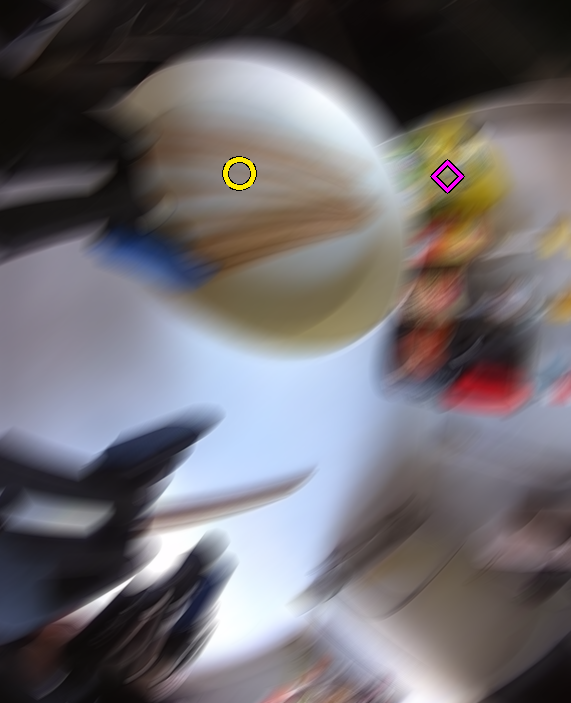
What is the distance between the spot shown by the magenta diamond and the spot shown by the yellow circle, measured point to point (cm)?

30.1cm

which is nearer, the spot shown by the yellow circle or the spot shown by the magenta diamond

The spot shown by the yellow circle

